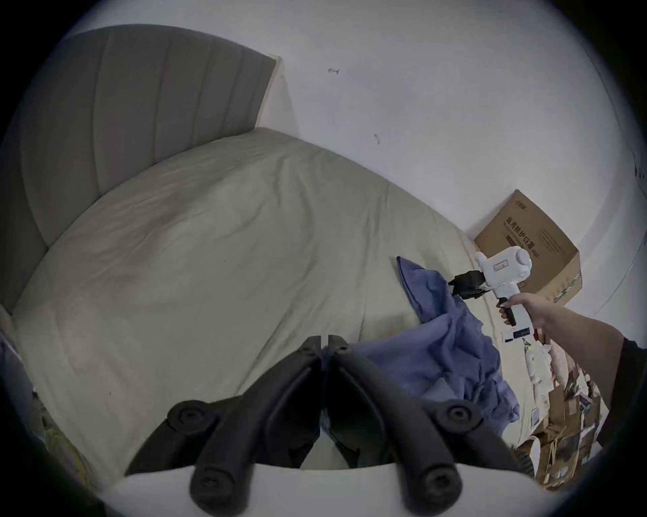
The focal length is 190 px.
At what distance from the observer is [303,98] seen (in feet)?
2.295

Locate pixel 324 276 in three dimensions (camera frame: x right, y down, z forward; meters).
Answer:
(0.001, 0.027, 0.293)

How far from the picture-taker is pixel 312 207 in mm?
411

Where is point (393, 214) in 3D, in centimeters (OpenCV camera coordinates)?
(22.6, -14.7, 59.0)

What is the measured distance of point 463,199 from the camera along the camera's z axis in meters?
0.906

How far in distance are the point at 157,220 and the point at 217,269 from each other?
0.146 metres

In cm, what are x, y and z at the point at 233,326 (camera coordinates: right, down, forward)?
(-10.1, 7.5, 18.9)

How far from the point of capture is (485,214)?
3.050 ft

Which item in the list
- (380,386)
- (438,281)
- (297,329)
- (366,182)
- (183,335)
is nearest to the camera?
(380,386)

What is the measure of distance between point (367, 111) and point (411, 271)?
0.795 metres

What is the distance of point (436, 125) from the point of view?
2.223 ft

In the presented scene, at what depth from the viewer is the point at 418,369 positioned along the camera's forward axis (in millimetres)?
234

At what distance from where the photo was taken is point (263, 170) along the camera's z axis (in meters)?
0.452

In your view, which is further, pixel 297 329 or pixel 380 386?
pixel 297 329

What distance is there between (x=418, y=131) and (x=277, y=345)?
103.1 centimetres

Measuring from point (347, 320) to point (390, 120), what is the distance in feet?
3.029

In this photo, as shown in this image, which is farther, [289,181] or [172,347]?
[289,181]

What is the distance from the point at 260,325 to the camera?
20.4cm

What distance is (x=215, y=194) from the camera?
319 mm

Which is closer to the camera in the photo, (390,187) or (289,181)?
(289,181)

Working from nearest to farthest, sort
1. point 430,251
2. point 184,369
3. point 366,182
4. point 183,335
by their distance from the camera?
point 184,369 → point 183,335 → point 430,251 → point 366,182

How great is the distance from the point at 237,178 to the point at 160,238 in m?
0.231

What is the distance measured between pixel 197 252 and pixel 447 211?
48.10 inches
